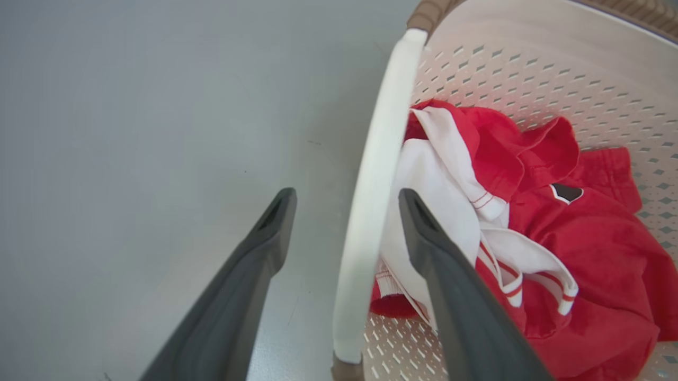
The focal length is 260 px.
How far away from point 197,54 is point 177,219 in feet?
0.498

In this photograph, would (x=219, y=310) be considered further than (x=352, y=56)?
No

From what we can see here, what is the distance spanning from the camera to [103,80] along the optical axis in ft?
0.725

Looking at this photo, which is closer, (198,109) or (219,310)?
(219,310)

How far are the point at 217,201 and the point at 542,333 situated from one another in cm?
26.1

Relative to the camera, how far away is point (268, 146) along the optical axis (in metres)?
0.239

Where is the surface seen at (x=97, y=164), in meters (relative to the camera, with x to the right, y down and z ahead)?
(-0.209, -0.015, 0.216)

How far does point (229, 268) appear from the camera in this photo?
7.1 centimetres

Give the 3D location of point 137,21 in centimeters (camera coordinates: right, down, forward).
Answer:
(-18.5, -14.8, 22.8)

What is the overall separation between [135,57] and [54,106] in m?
0.082

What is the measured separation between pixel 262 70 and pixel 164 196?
0.145 m

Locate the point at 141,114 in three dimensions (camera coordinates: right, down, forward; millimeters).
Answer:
(-175, -60, 224)

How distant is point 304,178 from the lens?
23.5cm

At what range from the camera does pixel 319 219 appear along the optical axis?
227mm

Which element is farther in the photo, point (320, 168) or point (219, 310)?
point (320, 168)

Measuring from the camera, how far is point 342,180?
0.234 m

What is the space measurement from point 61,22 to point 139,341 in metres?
0.292

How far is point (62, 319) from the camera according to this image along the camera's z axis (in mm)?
194

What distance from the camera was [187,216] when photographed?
225 mm

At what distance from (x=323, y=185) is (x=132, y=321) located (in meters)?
0.193

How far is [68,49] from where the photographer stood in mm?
218
